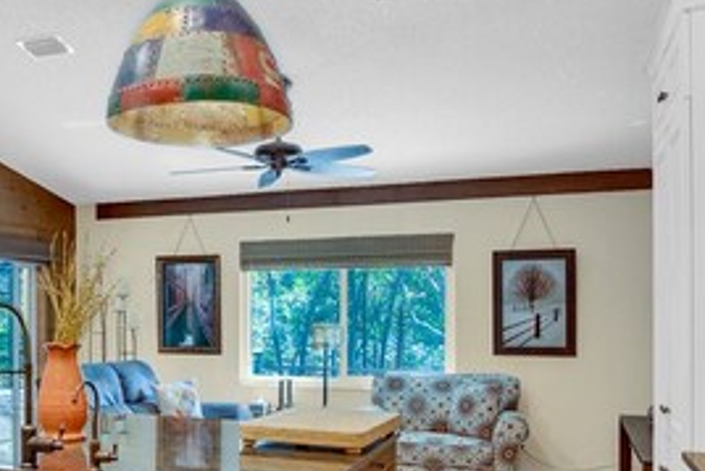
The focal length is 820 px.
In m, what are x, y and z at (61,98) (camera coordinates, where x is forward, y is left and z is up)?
(5.04, 1.85, 0.87)

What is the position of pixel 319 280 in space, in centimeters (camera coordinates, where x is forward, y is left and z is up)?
(717, 31, -40)

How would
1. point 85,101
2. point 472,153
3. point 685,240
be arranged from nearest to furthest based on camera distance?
point 685,240, point 85,101, point 472,153

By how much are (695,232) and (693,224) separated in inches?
1.2

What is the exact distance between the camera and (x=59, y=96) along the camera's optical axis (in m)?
5.00

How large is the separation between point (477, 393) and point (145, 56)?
5050 millimetres

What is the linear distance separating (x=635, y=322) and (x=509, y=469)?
4.90 feet

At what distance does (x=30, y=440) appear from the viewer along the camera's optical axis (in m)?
2.36

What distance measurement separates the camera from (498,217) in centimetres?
677

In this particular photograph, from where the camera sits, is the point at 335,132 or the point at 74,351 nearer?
the point at 74,351

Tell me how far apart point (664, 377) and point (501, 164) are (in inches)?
118

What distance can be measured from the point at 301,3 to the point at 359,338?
12.1 ft

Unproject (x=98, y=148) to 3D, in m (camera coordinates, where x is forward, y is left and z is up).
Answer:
(6.01, 1.92, 0.66)

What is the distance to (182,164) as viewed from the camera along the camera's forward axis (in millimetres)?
6405

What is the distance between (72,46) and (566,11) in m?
2.47

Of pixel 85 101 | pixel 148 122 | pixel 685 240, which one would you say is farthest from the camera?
pixel 85 101

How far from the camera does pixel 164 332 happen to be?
7340mm

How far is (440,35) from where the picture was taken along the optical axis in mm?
4242

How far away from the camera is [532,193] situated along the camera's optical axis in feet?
22.0

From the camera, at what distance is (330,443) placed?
2468 millimetres

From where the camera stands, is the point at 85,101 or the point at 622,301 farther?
the point at 622,301

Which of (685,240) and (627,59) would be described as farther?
(627,59)

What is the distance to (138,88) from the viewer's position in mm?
1691
